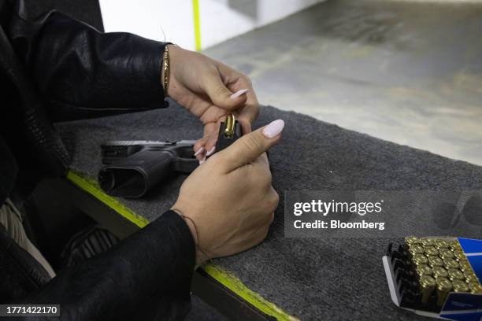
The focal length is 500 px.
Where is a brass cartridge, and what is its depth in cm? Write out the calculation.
Location: (443, 289)
Edge pixels: (440, 306), (444, 278)
Span in the image = √((444 - 440)² + (306 - 278)²) = 28 px
Physical span ≈ 2.2 cm
Depth = focal length · physical span / span in the image = 500 · 2.2 / 28 = 39.3 cm
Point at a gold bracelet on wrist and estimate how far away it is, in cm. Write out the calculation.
Location: (166, 69)
Edge pixels: (166, 45), (166, 96)
Span in the image = 96 - 45 = 51 px
Physical span ≈ 5.8 cm
Depth = focal length · physical span / span in the image = 500 · 5.8 / 51 = 56.9 cm
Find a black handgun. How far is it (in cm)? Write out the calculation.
Location: (142, 164)
Edge pixels: (98, 175), (193, 153)
Span in the image = √((193 - 98)² + (175 - 153)²) = 98 px
Physical span ≈ 10.5 cm
Depth = focal length · physical span / span in the image = 500 · 10.5 / 98 = 53.6 cm
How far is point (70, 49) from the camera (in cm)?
56.8
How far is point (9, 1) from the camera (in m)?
0.555
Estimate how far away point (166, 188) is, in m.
0.550
